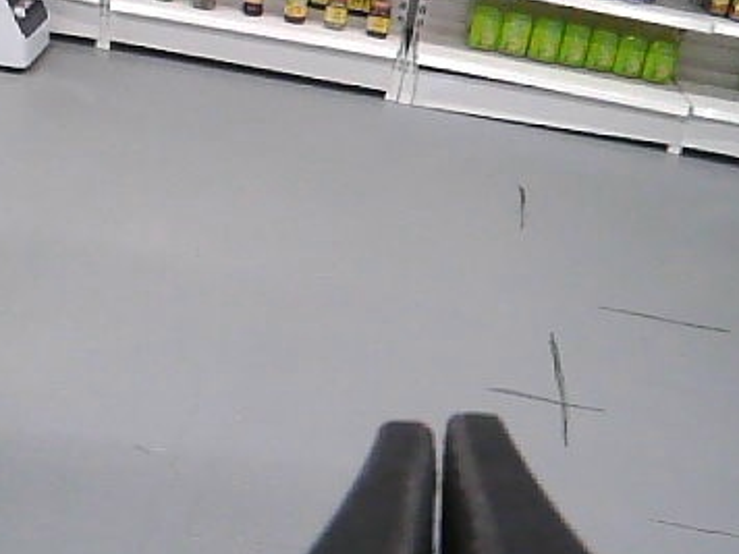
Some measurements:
Find out if the surface at (679,237) is farther than 4.6 meters from the camera

no

What's the camera's distance to the surface at (206,104) in meters?

3.0

please estimate depth for the surface at (528,270)
(in meters)

2.4

Depth check: which is nearer the camera, the surface at (73,28) or the surface at (316,411)?

surface at (316,411)

Estimate, in the real 3D scene, the distance from the surface at (679,237) to the surface at (316,411). (in meters)

1.3

Report the depth value at the surface at (260,19). (in meters)

3.3

